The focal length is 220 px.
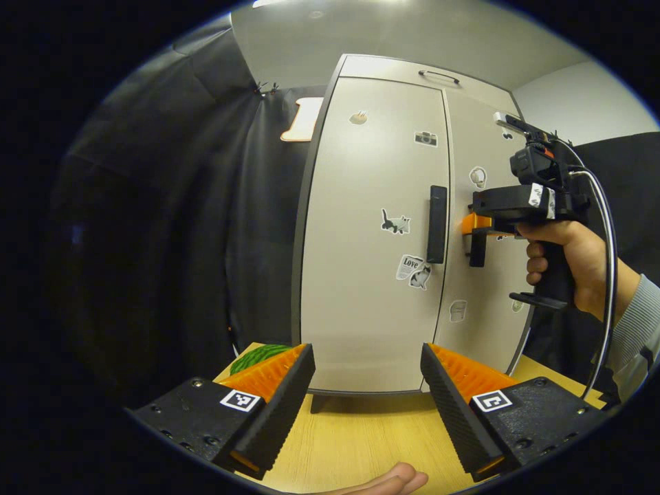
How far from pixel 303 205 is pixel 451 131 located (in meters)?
0.343

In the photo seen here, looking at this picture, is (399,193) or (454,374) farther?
(399,193)

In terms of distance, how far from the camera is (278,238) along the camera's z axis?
0.813 meters

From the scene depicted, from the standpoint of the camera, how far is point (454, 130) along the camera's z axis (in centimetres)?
34.0

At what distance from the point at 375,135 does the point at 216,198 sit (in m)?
0.607

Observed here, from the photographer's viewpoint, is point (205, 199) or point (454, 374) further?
point (205, 199)

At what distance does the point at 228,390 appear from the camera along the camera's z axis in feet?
0.239

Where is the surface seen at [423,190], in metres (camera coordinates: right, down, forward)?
(0.160, -0.116, 0.346)

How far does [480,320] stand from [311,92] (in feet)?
3.855

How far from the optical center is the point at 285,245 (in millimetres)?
812

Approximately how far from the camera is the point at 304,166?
79.1 centimetres

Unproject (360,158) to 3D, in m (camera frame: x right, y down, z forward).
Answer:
(0.048, -0.179, 0.356)

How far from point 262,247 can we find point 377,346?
607mm

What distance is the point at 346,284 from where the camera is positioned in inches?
14.20

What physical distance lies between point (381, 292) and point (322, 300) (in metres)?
0.102

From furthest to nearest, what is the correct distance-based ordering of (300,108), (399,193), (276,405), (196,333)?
(300,108)
(196,333)
(399,193)
(276,405)

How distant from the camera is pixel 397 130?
0.352 metres

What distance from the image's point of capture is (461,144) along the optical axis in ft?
1.110

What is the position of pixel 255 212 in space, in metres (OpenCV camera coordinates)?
(-0.295, -0.155, 0.817)

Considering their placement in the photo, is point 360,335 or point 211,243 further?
point 211,243

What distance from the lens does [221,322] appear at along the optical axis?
0.764 m

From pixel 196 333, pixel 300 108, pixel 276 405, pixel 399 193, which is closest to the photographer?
pixel 276 405

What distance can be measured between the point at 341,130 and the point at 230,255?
0.677 m
